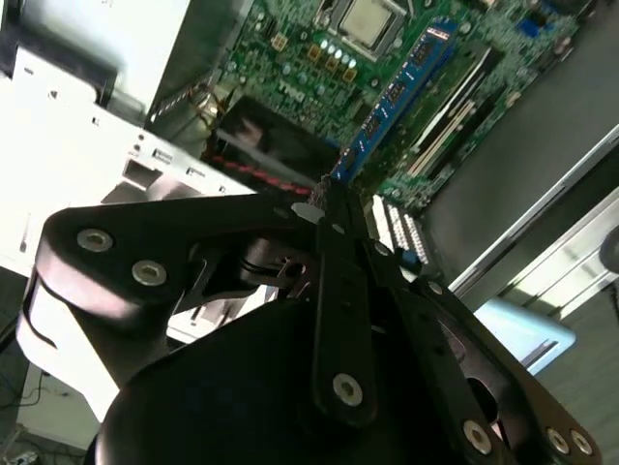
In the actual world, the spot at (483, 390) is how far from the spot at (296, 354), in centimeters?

5.8

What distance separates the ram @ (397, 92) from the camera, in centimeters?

15.6

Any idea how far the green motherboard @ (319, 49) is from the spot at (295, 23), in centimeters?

2.9

